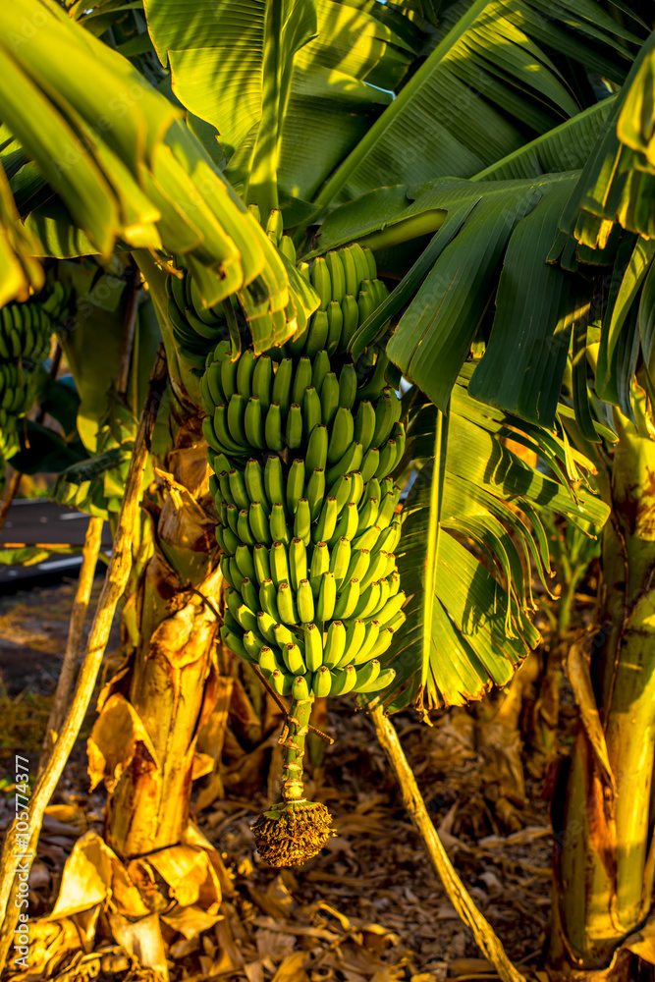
Looking at the banana tree trunk at <163, 665> and the banana bunch at <301, 502>, what sits nearer the lens is the banana bunch.
The distance between the lens and the green banana at <341, 434> is 154 cm.
As the crow flies, the green banana at <341, 434> to the banana bunch at <301, 502> is 15 cm.
Checking the spot at <602, 705> against the spot at <300, 365>, the farther from the camera turns out to be the spot at <602, 705>.
In the depth comparison of the spot at <614, 322> and the spot at <315, 159>, the closer one is the spot at <614, 322>.
The real-world distance between the spot at <614, 322> and the banana tree trunk at <163, 665> is approximately 137 cm.
